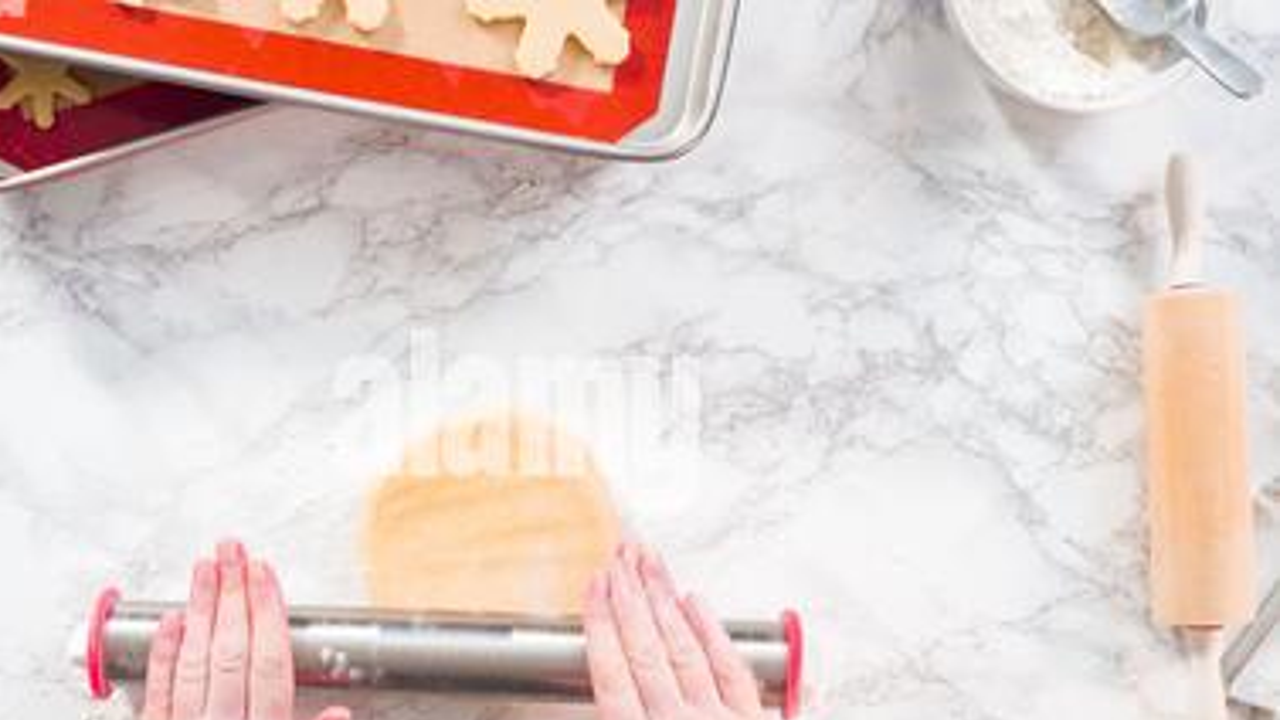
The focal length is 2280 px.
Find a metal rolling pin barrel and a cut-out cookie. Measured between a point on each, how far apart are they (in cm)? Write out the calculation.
Metal rolling pin barrel: at (436, 653), depth ≈ 126.3 cm
Cut-out cookie: at (39, 90), depth ≈ 125.1 cm
Difference in the image plane ≈ 37.9 cm
Depth difference = 126.3 - 125.1 = 1.2 cm
Straight-line distance = sqrt(difference in the image plane^2 + depth difference^2) = sqrt(37.9^2 + 1.2^2) = 37.9 cm
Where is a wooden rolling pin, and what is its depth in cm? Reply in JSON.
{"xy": [1200, 463], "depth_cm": 126.9}
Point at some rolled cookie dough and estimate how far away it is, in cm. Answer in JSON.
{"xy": [490, 521], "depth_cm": 130.9}
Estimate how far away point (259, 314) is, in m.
1.317
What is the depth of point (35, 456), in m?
1.321
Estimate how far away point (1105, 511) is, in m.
1.324
